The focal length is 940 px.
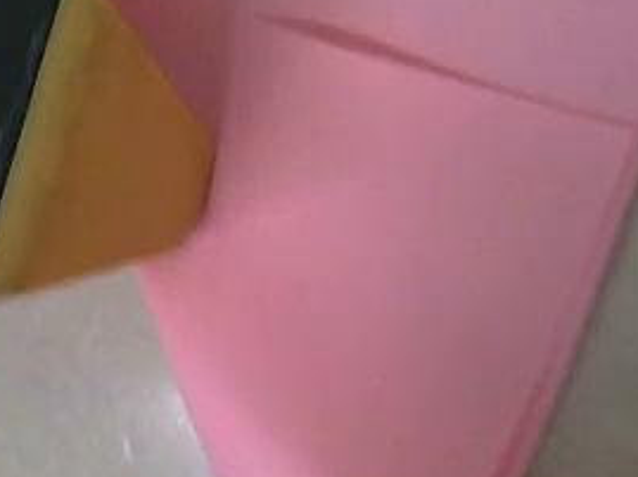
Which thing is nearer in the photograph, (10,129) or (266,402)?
(10,129)

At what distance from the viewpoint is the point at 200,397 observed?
0.13 meters

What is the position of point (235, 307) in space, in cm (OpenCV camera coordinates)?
(-1.2, 1.0, 12.9)

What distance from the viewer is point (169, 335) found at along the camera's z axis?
0.14 metres

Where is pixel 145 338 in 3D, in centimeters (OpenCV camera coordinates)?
(-2.6, 1.5, 13.7)

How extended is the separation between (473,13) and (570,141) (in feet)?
0.06

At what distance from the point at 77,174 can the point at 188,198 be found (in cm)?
2.8

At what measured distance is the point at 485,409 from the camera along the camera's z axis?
11.4 cm

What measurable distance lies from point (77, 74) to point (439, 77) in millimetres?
43

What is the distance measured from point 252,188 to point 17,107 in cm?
4.1

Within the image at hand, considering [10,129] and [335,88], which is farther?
[335,88]

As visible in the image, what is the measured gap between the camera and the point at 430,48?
4.49 inches

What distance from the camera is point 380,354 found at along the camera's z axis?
12.0cm

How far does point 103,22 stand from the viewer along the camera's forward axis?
9.6cm

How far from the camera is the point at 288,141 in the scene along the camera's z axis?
12.4 cm

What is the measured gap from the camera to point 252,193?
0.415 feet

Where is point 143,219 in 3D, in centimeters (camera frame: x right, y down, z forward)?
(-2.2, -0.2, 11.5)

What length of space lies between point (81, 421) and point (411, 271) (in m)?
0.06

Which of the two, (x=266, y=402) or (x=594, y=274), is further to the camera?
(x=266, y=402)

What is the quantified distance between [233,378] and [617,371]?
0.05 metres

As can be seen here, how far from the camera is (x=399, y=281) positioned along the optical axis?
11.8 centimetres
